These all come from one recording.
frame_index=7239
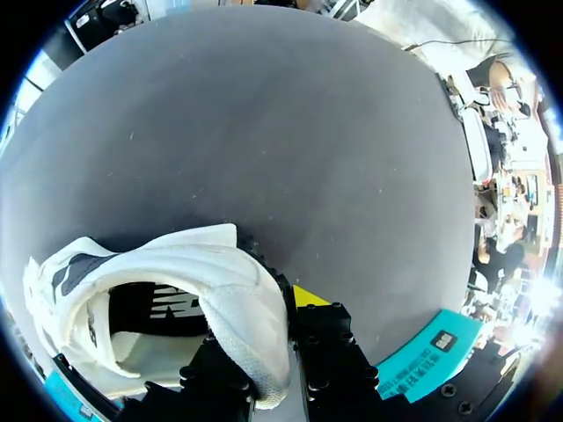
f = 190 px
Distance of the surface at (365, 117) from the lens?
around 7.5 in

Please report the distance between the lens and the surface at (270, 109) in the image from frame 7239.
around 6.3 in

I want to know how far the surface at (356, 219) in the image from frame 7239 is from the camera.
around 7.4 in

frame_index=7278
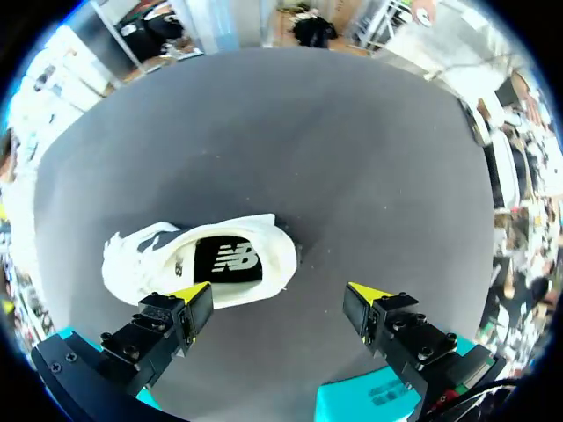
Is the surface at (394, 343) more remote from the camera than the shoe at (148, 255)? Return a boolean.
false

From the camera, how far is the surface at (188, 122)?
around 9.4 in

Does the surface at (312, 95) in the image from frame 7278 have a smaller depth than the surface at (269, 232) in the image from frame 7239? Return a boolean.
false

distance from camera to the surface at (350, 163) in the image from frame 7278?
around 9.7 in

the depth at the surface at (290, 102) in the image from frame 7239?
around 6.5 in

